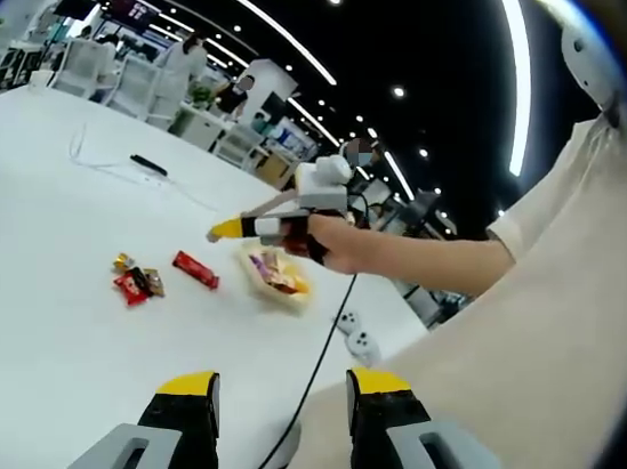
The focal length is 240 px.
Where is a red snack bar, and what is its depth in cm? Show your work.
Pixel: (184, 261)
Edges: (176, 257), (217, 284)
Size in the image = √((217 − 176)² + (284 − 257)²) = 49 px
Physical size ≈ 8.1 cm
Depth = focal length × physical size ÷ size in the image = 240 × 8.1 ÷ 49 = 39.7 cm
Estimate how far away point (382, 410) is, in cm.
6.9
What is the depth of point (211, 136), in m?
2.573
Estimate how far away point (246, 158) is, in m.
3.033
